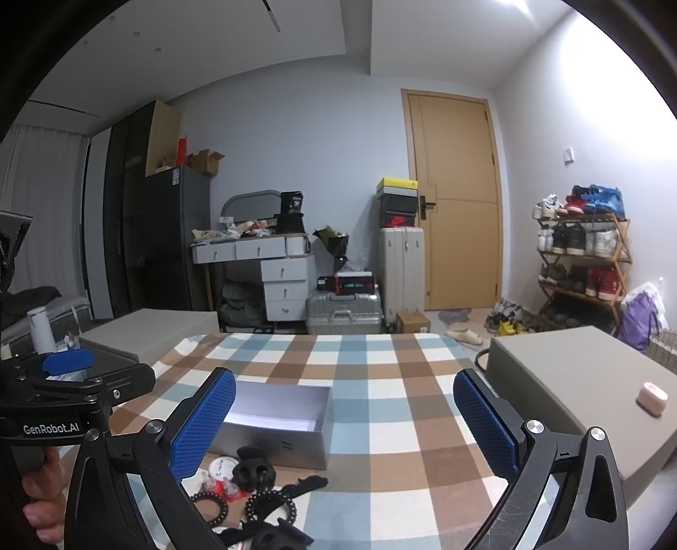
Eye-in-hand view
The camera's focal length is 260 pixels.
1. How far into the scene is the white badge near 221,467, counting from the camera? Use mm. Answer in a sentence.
The distance from the camera to the white badge near 221,467 is 241 millimeters.
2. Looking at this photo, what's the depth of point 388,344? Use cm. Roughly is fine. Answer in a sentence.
The estimated depth of point 388,344 from the camera is 63 centimeters.
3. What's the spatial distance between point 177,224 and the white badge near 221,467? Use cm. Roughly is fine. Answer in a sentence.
distance from point 177,224 to the white badge near 221,467 is roughly 210 centimeters
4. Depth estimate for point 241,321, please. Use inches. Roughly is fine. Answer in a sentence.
The estimated depth of point 241,321 from the camera is 79 inches.
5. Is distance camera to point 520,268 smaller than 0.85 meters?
no
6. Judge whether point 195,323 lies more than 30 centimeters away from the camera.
yes
